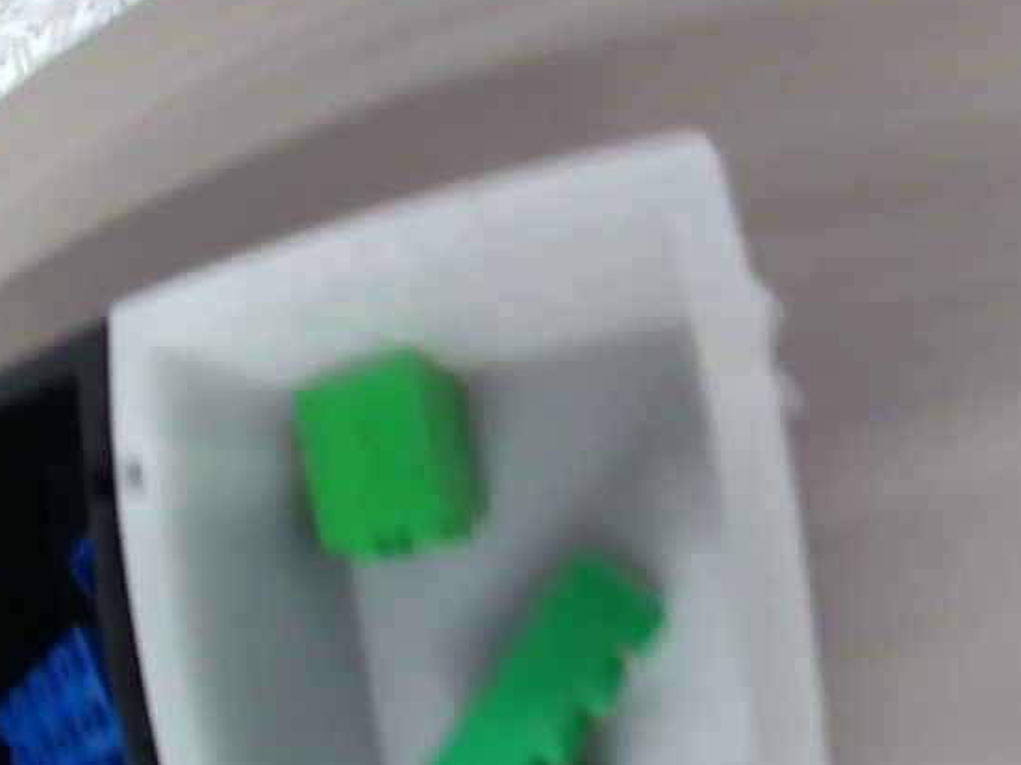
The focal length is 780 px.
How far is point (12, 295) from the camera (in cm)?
26.1
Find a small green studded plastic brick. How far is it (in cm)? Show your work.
Location: (382, 426)
Endpoints: (370, 361), (408, 552)
Size in the image = sqrt((408 - 370)**2 + (552 - 361)**2) = 195 px
True size ~ 4.3 cm
Depth = focal length * true size / size in the image = 780 * 4.3 / 195 = 17.2 cm
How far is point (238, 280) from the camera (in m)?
0.133
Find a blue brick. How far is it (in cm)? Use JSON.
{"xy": [58, 723], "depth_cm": 18.2}
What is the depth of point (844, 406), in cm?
17.6
